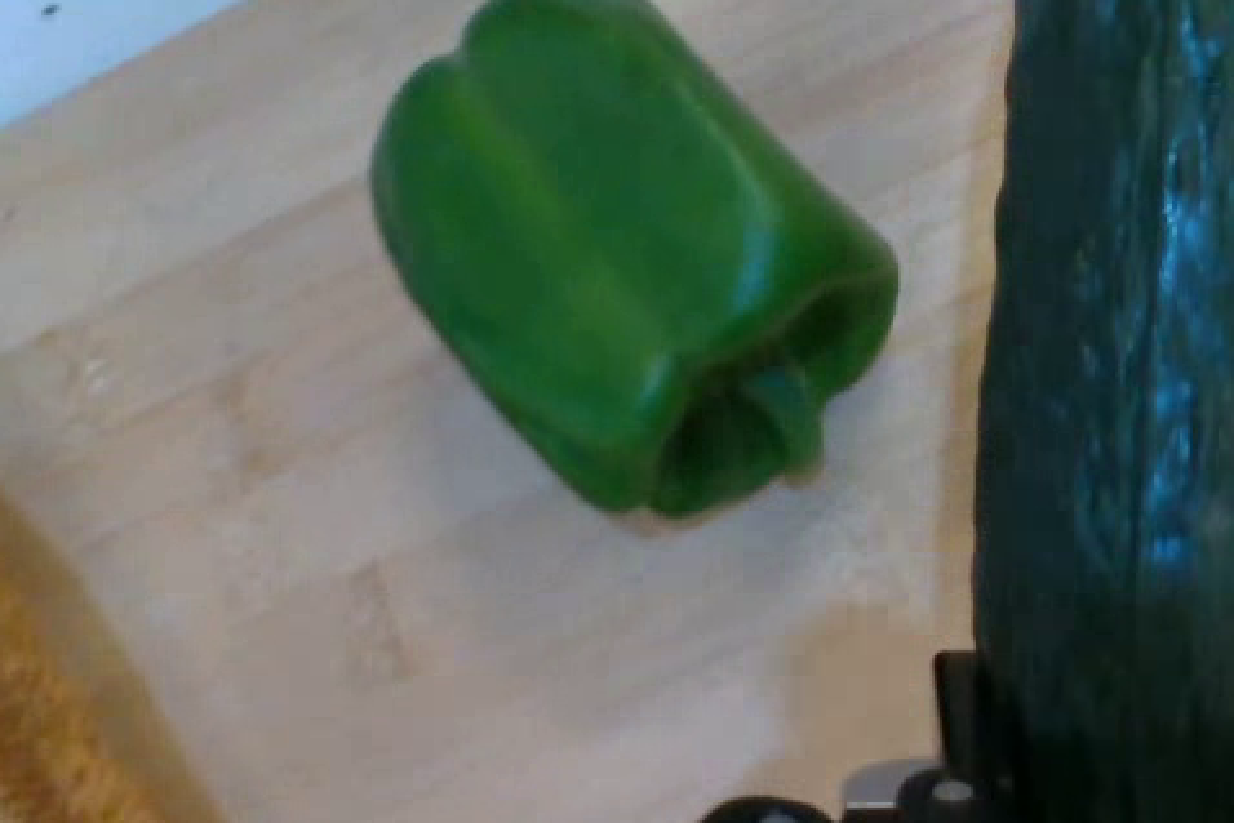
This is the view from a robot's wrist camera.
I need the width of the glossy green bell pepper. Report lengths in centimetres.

around 6.2 centimetres

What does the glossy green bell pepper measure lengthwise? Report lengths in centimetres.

around 9.3 centimetres

